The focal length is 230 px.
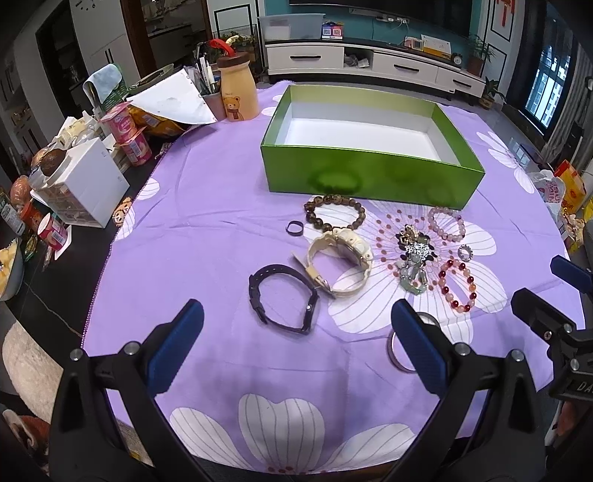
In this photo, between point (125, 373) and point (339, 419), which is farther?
point (339, 419)

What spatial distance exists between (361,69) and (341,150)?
1.81m

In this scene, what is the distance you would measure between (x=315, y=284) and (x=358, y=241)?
6.0 cm

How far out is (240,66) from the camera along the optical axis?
12.37 inches

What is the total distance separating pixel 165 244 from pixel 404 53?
203.7 centimetres

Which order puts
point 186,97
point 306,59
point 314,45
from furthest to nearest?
point 306,59, point 314,45, point 186,97

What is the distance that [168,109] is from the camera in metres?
0.34

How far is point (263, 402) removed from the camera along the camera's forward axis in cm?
16.4

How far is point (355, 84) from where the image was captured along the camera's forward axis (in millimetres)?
1518

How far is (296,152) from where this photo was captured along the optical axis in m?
0.23

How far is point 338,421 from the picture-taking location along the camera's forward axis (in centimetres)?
15.0

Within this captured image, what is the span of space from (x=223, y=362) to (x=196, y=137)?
393mm

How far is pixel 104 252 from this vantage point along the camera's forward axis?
25.3 cm

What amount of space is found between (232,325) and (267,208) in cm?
14.4

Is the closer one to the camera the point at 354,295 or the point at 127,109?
the point at 354,295

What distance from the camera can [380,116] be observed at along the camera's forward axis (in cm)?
35.8

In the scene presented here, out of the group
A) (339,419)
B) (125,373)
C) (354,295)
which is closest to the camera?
(125,373)

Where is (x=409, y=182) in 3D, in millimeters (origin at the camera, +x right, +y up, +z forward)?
(134, 69, 241)

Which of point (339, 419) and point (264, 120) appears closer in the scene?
point (339, 419)

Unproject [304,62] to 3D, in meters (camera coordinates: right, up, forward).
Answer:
(0.063, 1.386, 1.389)

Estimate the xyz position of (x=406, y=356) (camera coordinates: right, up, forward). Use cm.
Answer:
(10.3, -10.9, 17.7)

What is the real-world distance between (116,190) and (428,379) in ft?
1.48

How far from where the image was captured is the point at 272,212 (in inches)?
10.74
